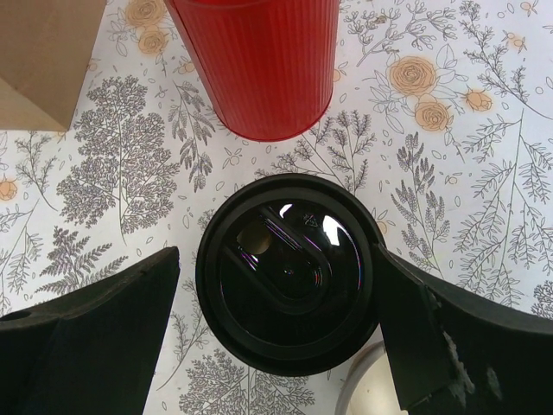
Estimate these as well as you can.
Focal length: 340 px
from the fingertips, is the brown paper bag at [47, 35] under 10 centimetres away
nope
The round black lid sideways from the fingers: how far in centimeters? Positive means left.
-0.5
Estimate depth: the round black lid. Use centimeters.
14.5
